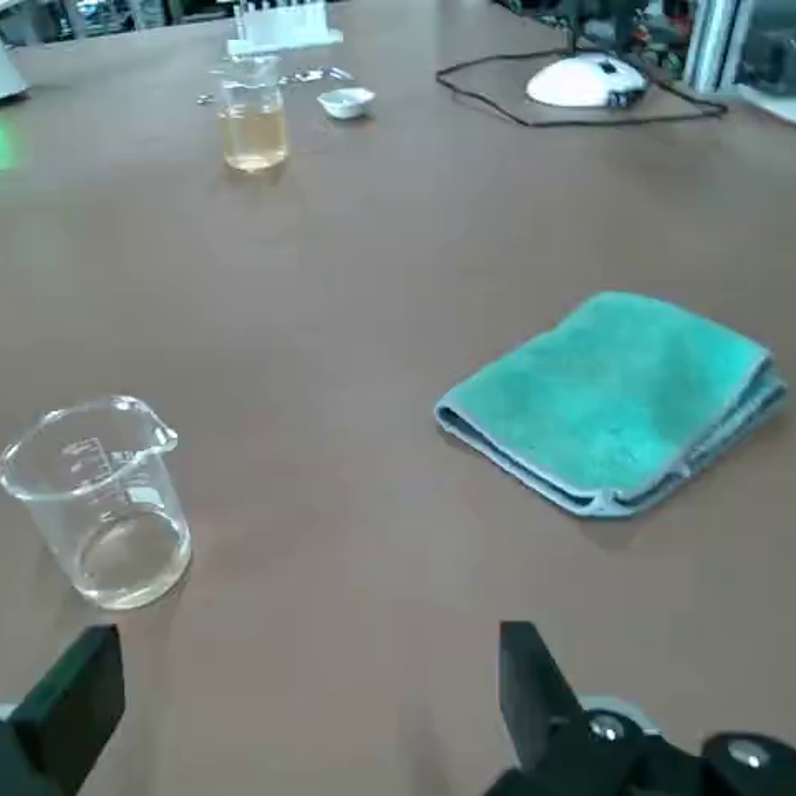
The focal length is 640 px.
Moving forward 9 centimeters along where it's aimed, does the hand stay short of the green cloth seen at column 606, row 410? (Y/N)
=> Y
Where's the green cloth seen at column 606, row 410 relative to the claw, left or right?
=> right
